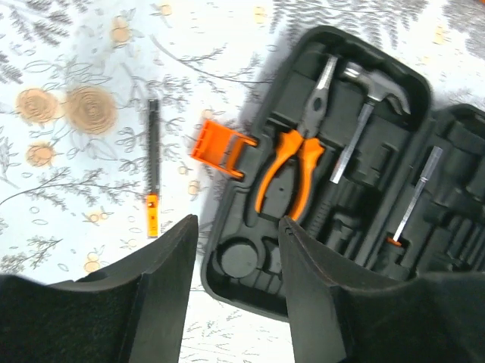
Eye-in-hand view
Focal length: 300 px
If the tool case at pixel column 443, row 232 were slid sideways to the farther side edge of the photo, which edge would it reach, right or left?
=> Left.
Is the thin metal shaft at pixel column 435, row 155 closer to the right or left edge of the photo?
=> Right.
